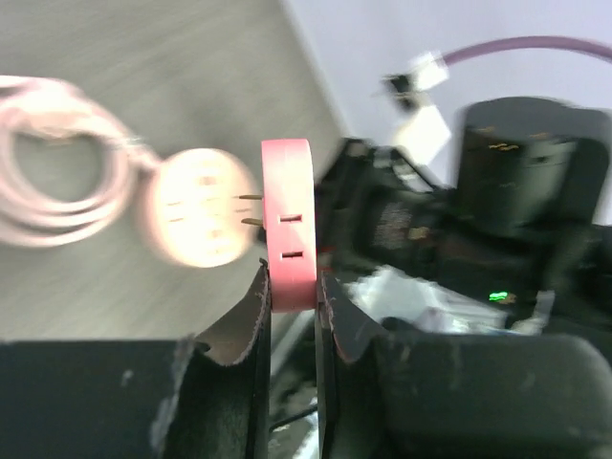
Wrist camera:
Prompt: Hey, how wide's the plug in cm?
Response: 1.7 centimeters

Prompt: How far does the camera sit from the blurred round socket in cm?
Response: 31.0 centimeters

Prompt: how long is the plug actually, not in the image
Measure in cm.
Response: 6.0 centimeters

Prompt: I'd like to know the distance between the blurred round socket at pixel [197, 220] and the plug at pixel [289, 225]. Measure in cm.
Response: 20.3 centimeters

